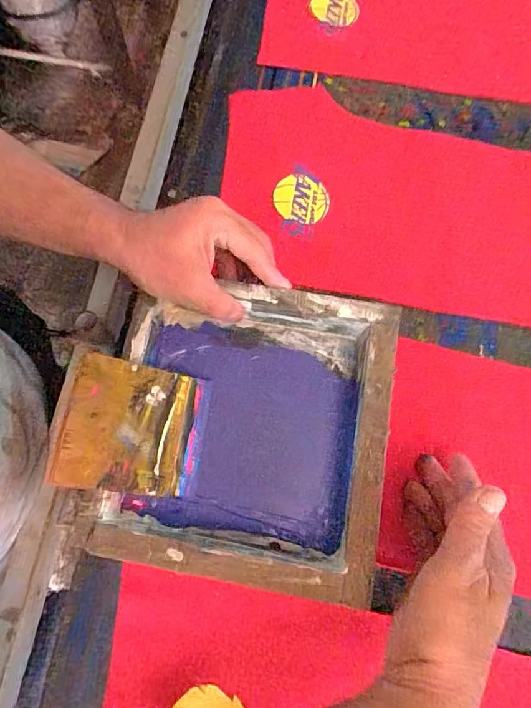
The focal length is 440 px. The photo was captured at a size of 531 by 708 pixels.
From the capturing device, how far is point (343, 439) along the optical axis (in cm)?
40.2

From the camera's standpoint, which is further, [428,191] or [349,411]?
[428,191]

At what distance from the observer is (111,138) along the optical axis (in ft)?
5.222

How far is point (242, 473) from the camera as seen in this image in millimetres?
400

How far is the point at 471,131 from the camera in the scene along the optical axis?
0.492 metres

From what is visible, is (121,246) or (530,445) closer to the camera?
(121,246)

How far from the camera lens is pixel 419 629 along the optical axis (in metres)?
0.268

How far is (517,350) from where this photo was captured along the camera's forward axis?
1.416 feet

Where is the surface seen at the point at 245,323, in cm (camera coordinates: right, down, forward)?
(-1.9, -3.0, 43.0)

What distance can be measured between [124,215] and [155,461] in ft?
0.659

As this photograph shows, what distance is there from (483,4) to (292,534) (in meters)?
0.680

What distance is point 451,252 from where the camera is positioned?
1.575 ft

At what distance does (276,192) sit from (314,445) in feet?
0.859

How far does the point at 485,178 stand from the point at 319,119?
0.638 ft

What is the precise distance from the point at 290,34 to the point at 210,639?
2.691 feet

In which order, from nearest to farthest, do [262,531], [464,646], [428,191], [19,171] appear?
[464,646] < [19,171] < [262,531] < [428,191]

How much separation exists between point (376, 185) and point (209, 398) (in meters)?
0.319

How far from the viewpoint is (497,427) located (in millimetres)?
409

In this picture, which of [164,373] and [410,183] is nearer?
[164,373]

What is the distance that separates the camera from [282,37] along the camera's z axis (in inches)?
28.00

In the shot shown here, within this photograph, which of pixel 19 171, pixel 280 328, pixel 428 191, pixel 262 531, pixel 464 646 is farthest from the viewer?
pixel 428 191

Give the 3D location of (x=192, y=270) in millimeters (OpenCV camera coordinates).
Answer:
(-59, -67, 357)

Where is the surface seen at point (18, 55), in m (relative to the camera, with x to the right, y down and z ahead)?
(-0.835, -1.008, 1.494)
